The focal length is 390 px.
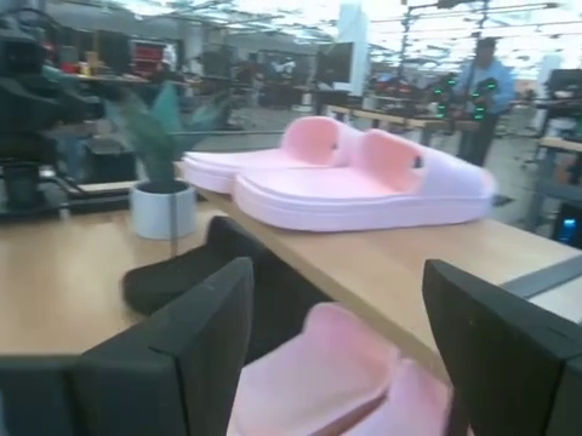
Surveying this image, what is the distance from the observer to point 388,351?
0.337 meters

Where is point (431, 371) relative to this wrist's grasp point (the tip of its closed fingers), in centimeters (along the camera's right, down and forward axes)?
(5.0, 4.9, 5.9)

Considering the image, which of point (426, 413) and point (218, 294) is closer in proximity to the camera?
point (218, 294)

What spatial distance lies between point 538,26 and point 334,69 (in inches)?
74.86

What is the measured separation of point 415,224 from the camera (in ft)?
0.971

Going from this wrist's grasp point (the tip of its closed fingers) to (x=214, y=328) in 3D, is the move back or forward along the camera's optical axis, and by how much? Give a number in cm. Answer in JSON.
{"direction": "back", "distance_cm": 2.9}

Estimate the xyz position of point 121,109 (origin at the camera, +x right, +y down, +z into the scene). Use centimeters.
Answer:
(-24.7, -15.8, 56.6)

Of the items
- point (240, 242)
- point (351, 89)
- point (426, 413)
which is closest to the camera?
point (426, 413)

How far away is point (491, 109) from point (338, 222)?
10.047 feet

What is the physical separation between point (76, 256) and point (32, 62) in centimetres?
26.1

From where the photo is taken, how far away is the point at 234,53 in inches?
162.28

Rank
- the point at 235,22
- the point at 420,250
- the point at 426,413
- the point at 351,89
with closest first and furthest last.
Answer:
the point at 420,250 → the point at 426,413 → the point at 351,89 → the point at 235,22

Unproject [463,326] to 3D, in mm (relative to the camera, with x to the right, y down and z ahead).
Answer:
(38, 24, 85)

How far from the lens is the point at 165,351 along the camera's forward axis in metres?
0.064

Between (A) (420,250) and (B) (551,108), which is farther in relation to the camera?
(B) (551,108)

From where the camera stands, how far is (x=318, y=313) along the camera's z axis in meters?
0.381

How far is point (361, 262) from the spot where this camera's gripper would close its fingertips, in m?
0.137

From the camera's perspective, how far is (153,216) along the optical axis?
0.605 meters

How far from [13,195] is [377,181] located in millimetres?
609

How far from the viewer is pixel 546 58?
11.289ft

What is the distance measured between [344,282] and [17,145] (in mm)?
610

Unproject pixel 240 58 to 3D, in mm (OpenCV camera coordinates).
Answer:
(-538, -1704, 4143)

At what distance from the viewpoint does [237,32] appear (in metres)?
4.080

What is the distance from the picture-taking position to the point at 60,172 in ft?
2.287

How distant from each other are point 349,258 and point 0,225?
0.617m

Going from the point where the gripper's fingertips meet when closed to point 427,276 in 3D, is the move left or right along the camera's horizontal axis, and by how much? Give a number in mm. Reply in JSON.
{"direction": "right", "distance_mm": 25}

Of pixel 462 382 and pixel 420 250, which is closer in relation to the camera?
pixel 462 382
